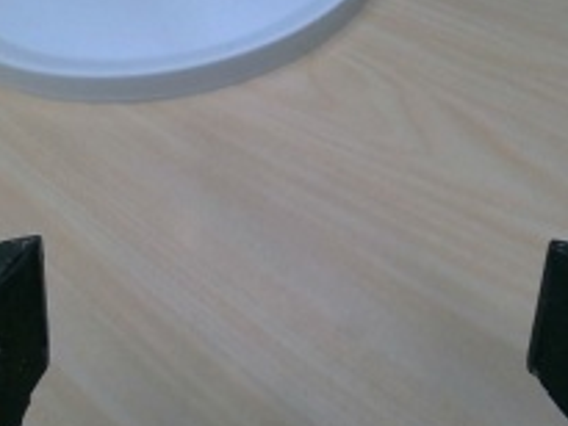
Estimate the real-world distance between the surface at (558, 217) and the surface at (477, 305). Roughly is fine. Spell it out.
Four centimetres.
Is the surface at (103, 355) in front of the surface at (558, 56), as seen from the camera? Yes or no?
Yes.
Not the pixel distance, the real one: how far is the surface at (103, 355) from the surface at (558, 56)? Roughly is fine. Spell it out.
Nineteen centimetres.
depth of the surface at (477, 286)
Roughly is fine. Spell it out.
Seventeen centimetres.
How far into the scene is the surface at (428, 319), counting from the camera? Roughly is fine. Spell it out.
Seventeen centimetres.
How far into the scene is the surface at (558, 217), counting from the camera? Roughly is fine. Spell it out.
Nineteen centimetres.
How far is the surface at (477, 305) from me, looking through this camera? Roughly is fine. Spell it out.
Seventeen centimetres.
How far is the surface at (331, 200) from me, looking through this camera? Roughly is fine. Spell it out.
Nineteen centimetres.
